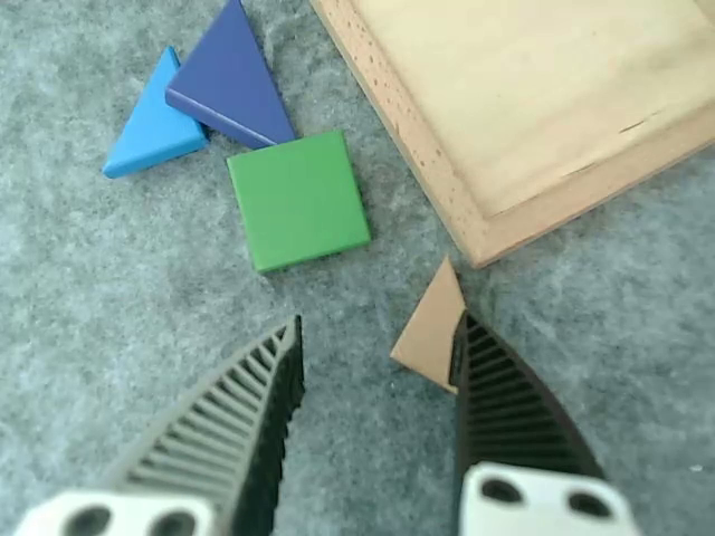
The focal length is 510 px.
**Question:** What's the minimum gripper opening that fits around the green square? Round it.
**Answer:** ~0.03 m

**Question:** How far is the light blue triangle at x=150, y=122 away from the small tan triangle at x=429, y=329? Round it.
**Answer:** ~0.10 m

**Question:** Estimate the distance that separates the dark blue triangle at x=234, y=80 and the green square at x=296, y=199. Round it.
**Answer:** ~0.04 m

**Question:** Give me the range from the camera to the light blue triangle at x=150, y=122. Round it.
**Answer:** ~0.15 m

